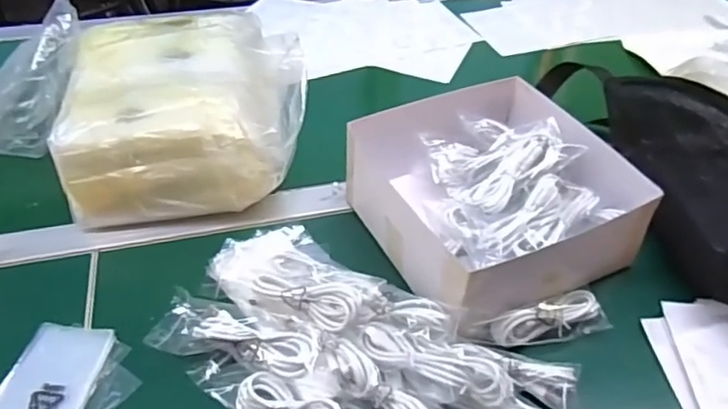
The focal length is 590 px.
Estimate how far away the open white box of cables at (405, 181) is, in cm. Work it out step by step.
Endpoints: (384, 253), (635, 167)
True size ≈ 24.7 cm
Size in the image = √((635 − 384)² + (253 − 167)²) = 265 px
Depth = focal length × true size ÷ size in the image = 590 × 24.7 ÷ 265 = 55.0 cm
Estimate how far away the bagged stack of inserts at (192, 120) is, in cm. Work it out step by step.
Endpoints: (53, 121), (302, 120)
True size ≈ 25.8 cm
Size in the image = √((302 − 53)² + (121 − 120)²) = 249 px
Depth = focal length × true size ÷ size in the image = 590 × 25.8 ÷ 249 = 61.1 cm
